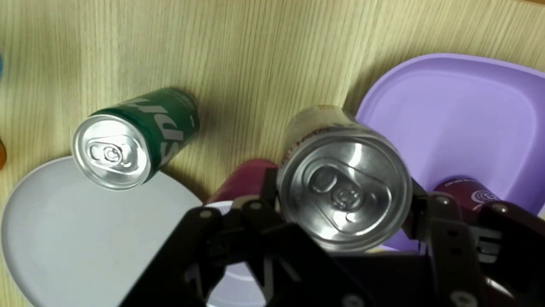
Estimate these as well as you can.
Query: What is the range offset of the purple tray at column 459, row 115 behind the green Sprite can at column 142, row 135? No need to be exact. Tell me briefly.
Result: 8 cm farther.
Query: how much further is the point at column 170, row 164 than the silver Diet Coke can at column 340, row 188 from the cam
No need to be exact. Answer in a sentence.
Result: I'd say 19 cm.
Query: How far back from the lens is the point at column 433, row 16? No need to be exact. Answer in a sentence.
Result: The camera is 26 cm from the point at column 433, row 16.
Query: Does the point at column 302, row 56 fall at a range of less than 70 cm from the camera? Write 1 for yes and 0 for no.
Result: 1
